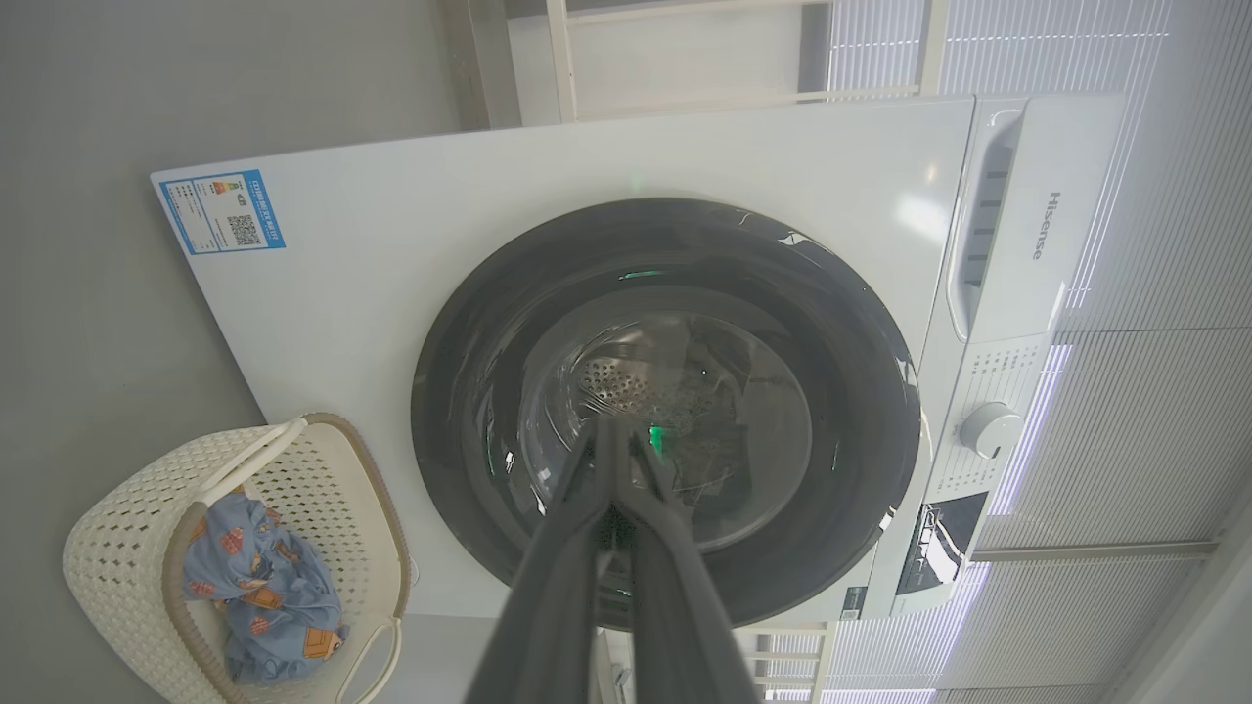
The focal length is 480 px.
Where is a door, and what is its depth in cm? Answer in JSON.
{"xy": [461, 391], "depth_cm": 44.7}
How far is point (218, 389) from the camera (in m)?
0.495
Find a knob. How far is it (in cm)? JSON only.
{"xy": [987, 429], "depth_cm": 46.0}
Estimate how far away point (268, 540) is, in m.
0.429
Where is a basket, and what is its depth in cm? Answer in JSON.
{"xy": [127, 528], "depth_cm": 34.0}
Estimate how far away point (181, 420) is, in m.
0.454
